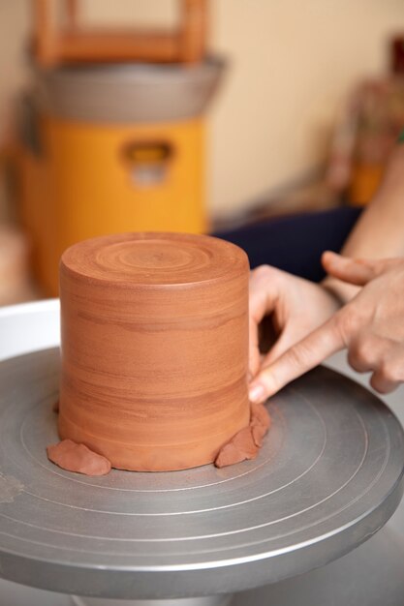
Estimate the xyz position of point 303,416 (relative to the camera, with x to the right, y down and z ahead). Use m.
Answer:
(0.11, 0.12, 0.88)

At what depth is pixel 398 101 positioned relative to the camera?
3.21 metres

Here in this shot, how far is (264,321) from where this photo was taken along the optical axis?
3.37ft

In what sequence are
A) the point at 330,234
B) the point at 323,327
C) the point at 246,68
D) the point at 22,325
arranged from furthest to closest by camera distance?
the point at 246,68 > the point at 330,234 > the point at 22,325 > the point at 323,327

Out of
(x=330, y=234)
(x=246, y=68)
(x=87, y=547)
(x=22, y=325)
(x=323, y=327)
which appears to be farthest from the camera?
(x=246, y=68)

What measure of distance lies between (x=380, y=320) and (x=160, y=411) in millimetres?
277

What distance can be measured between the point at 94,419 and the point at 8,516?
0.38 feet

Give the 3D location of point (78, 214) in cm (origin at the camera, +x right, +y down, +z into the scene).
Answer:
(-37, -26, 250)

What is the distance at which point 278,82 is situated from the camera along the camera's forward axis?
352 cm

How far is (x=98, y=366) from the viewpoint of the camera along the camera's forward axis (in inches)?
29.6

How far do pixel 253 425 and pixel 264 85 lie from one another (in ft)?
9.36

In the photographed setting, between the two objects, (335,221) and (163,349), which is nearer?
(163,349)

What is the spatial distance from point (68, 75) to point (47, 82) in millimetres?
113

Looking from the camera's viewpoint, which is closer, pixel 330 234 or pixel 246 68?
pixel 330 234

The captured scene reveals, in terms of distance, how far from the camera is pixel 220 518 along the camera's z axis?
0.71m

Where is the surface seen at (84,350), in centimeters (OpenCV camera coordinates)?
(-11, 4, 76)

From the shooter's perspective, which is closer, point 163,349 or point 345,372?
point 163,349

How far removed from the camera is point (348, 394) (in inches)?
36.6

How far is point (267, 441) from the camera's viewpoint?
0.83 meters

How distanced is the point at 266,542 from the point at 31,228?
228 centimetres

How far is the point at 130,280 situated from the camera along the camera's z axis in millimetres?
732

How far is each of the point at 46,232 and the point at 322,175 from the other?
1.53 meters

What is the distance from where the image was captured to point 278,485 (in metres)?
0.76
